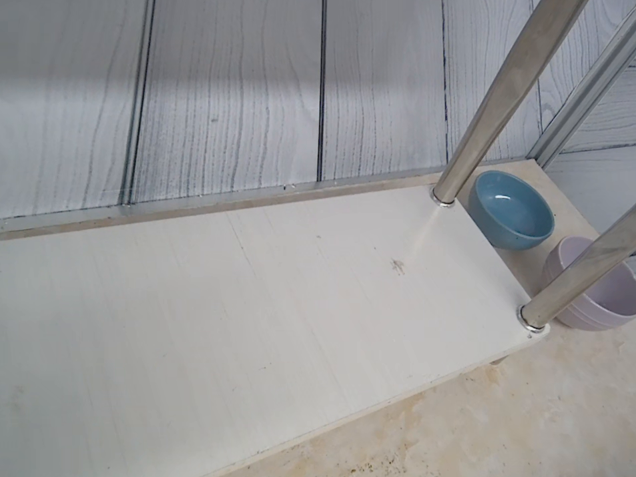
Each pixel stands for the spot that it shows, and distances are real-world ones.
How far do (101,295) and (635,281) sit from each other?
0.566 metres

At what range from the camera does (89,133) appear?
40.7 centimetres

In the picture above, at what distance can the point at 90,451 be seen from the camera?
239 mm

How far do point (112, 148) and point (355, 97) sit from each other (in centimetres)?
27.0

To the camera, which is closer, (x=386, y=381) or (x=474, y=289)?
(x=386, y=381)

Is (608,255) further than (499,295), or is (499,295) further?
(499,295)

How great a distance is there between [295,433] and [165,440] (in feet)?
0.270

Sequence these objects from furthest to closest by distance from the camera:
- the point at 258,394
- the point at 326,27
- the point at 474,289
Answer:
the point at 326,27, the point at 474,289, the point at 258,394

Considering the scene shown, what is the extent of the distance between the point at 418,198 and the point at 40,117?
35.6 centimetres

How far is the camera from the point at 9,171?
1.276 ft

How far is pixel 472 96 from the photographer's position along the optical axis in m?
0.643

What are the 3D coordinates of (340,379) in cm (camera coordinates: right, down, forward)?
(1.7, 10.0, 31.9)

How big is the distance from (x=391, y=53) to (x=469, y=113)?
0.185 m

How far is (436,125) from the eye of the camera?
25.53 inches

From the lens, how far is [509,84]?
420 millimetres

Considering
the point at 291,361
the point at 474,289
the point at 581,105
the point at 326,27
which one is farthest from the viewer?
the point at 581,105

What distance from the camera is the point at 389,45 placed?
526 millimetres

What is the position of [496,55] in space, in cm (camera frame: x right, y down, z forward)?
(22.7, -21.0, 61.8)

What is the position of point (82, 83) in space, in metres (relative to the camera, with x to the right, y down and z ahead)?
(-0.188, -0.111, 0.380)

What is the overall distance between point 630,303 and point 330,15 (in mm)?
435

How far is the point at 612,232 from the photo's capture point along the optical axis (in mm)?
356

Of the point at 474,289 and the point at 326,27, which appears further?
the point at 326,27

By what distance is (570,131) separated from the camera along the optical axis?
73.7cm
